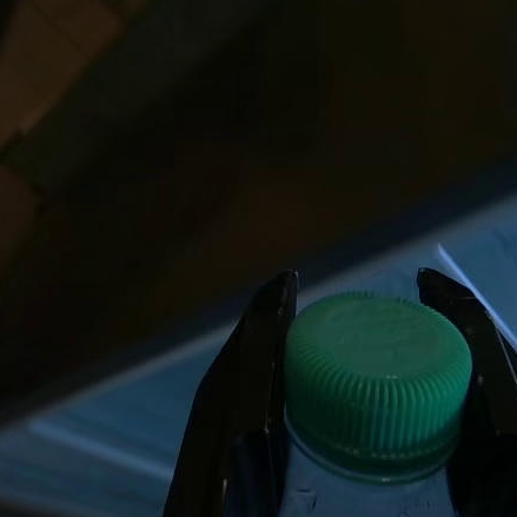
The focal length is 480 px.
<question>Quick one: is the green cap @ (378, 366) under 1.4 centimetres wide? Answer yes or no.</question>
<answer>no</answer>
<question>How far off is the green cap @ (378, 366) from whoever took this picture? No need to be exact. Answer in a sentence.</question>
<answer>The distance between the lens and the green cap @ (378, 366) is 6 centimetres.</answer>
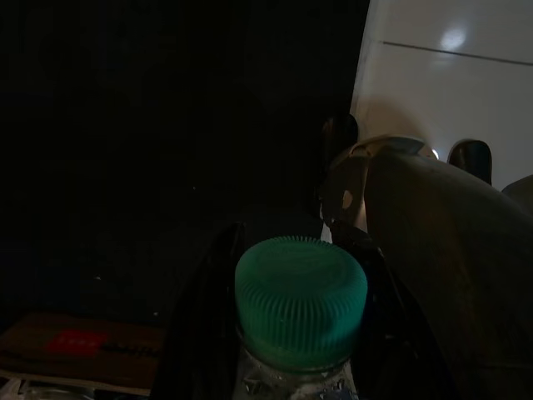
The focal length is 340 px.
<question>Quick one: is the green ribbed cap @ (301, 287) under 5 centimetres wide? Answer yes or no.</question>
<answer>yes</answer>
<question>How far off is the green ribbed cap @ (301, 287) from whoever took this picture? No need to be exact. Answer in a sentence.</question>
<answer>The distance between the lens and the green ribbed cap @ (301, 287) is 7 centimetres.</answer>
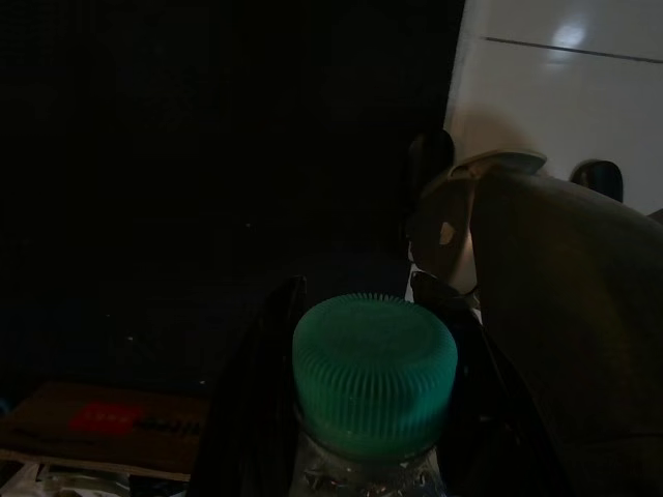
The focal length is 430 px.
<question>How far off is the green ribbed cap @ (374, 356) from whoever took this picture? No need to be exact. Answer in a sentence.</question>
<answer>The distance between the lens and the green ribbed cap @ (374, 356) is 7 centimetres.</answer>
